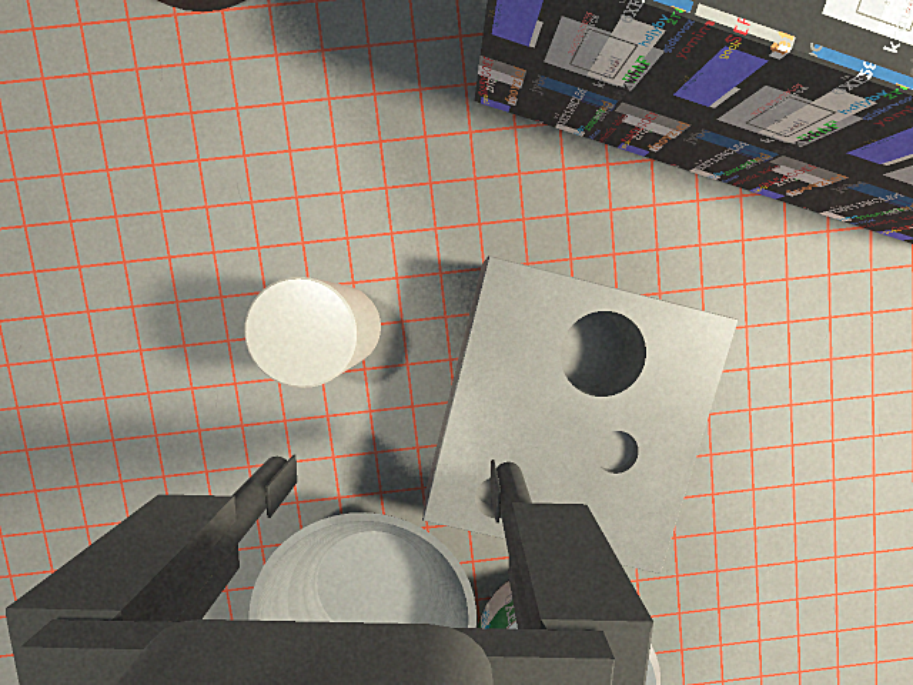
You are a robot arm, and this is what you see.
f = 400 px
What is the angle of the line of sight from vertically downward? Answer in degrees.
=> 5 degrees
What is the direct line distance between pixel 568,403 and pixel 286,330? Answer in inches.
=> 5 inches
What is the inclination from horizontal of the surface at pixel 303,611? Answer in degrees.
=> 48 degrees
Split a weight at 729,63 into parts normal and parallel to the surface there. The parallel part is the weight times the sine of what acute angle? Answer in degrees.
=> 90 degrees
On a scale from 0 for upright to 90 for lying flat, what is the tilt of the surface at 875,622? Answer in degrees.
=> 90 degrees
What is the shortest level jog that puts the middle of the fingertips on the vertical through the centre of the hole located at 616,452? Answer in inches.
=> 4 inches
